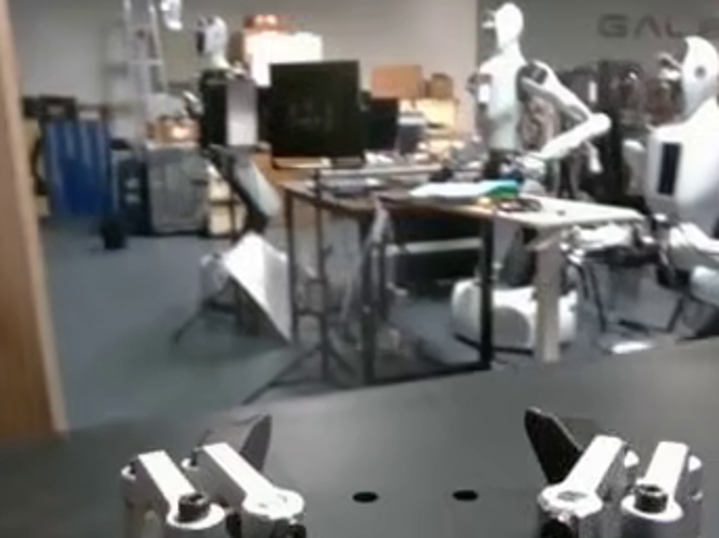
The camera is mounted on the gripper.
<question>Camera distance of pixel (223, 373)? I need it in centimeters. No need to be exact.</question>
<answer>The camera is separated from pixel (223, 373) by 298 cm.</answer>
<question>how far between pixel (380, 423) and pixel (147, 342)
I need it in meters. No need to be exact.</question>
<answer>distance from pixel (380, 423) to pixel (147, 342) is roughly 2.99 m</answer>
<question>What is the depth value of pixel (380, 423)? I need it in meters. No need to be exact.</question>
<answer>In this image, the depth of pixel (380, 423) is roughly 0.63 m.</answer>
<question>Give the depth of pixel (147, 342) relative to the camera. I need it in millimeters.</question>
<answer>Along the camera's viewing axis, pixel (147, 342) is 3421 mm out.</answer>
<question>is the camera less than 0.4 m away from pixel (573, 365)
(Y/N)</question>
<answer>N.</answer>
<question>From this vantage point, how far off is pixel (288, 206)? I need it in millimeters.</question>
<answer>Along the camera's viewing axis, pixel (288, 206) is 3299 mm out.</answer>
